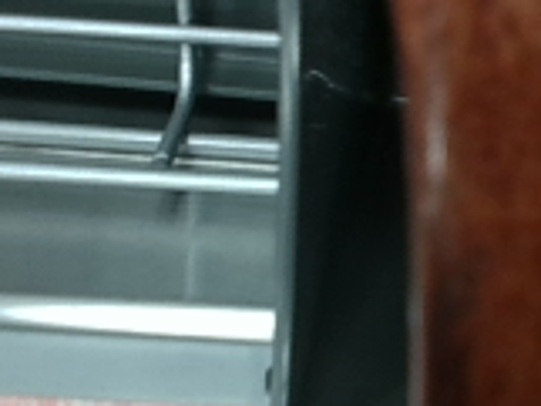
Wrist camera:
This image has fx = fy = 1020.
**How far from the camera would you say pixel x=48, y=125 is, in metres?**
0.226 metres

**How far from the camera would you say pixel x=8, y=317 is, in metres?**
0.177 metres

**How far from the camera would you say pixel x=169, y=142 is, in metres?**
0.212 metres

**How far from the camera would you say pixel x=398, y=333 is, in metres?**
0.162 metres

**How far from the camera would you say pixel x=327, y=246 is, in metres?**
0.148 metres

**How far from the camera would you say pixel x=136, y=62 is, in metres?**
0.240 metres

